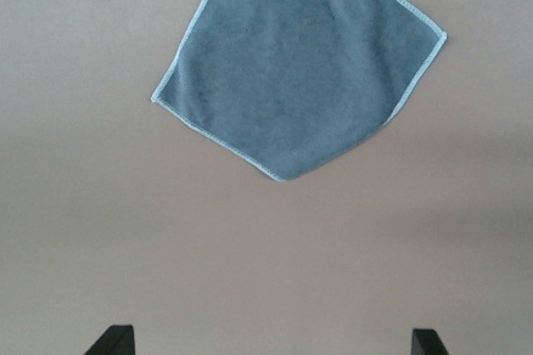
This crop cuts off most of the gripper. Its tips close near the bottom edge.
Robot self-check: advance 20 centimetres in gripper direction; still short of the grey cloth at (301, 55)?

Yes

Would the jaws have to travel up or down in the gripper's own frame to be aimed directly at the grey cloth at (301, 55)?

Up

